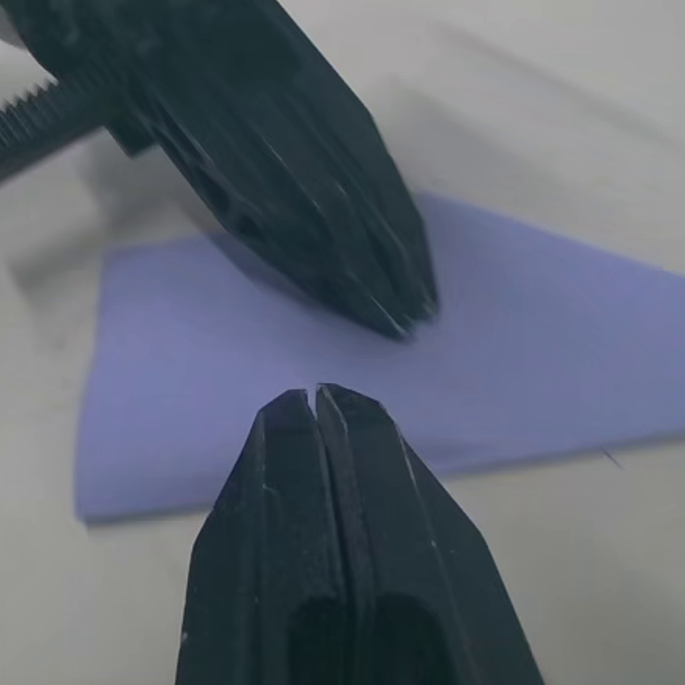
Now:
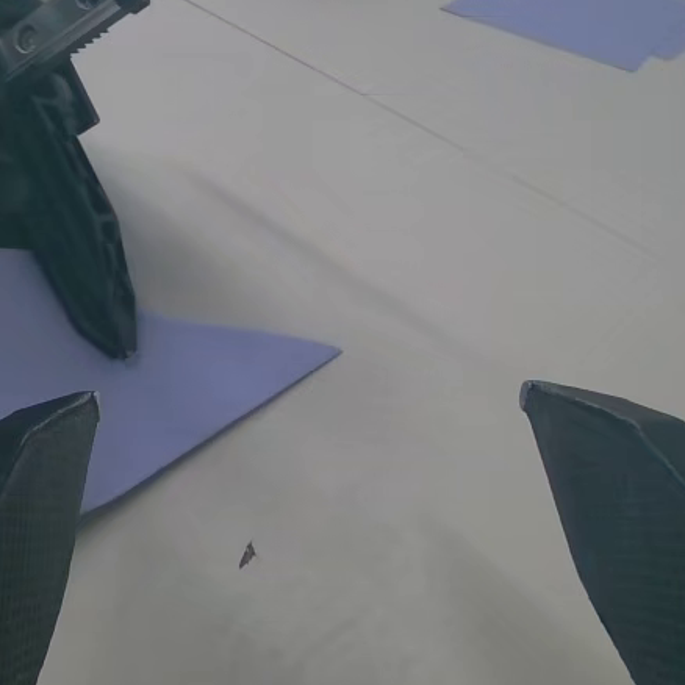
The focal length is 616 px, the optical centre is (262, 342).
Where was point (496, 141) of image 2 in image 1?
out of view
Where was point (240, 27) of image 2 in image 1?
out of view
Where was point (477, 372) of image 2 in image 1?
out of view
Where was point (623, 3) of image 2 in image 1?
out of view
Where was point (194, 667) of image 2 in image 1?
out of view
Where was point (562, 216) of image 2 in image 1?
out of view
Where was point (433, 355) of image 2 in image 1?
out of view
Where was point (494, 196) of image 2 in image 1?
out of view
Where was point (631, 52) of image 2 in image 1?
out of view
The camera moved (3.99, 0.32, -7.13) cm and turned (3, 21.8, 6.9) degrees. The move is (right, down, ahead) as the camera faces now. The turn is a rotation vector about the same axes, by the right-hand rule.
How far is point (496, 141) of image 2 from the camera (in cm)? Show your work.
Same point in image 1: out of view, so can't triangulate
Estimated depth ≈ 29.5 cm
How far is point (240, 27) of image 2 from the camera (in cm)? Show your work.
Same point in image 1: out of view, so can't triangulate
Estimated depth ≈ 36.9 cm
